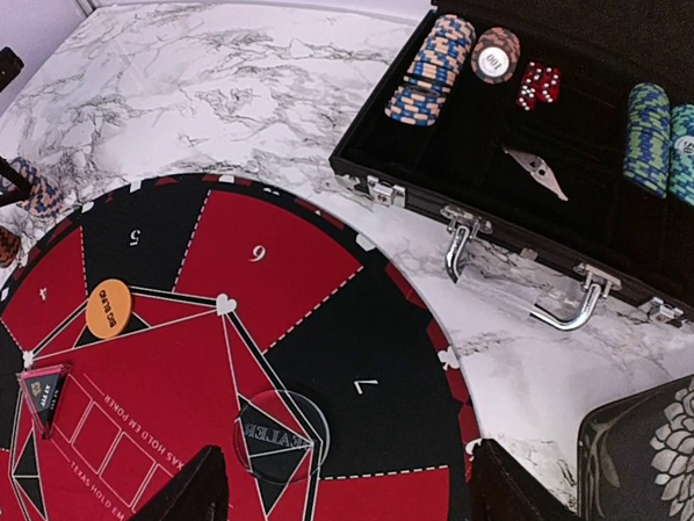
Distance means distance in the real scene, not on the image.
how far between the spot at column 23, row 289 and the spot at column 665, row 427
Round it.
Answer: about 54 cm
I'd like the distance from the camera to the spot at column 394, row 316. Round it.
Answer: about 25 cm
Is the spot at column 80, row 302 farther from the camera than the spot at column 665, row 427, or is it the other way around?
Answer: the spot at column 80, row 302
